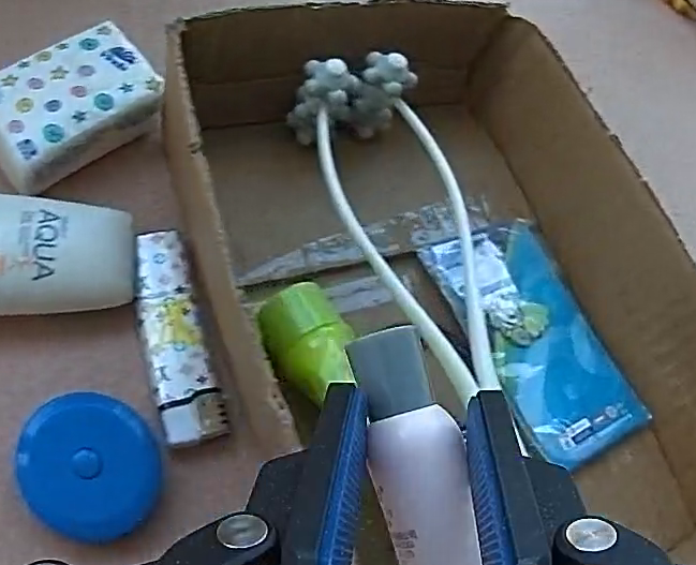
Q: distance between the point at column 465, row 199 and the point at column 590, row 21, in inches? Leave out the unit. 9.7
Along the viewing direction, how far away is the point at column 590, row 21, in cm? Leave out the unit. 46.2
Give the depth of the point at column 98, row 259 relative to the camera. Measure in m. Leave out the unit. 0.244
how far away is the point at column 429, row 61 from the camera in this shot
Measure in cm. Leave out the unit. 32.6
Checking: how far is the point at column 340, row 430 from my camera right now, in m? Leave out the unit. 0.105
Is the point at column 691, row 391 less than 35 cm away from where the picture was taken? yes
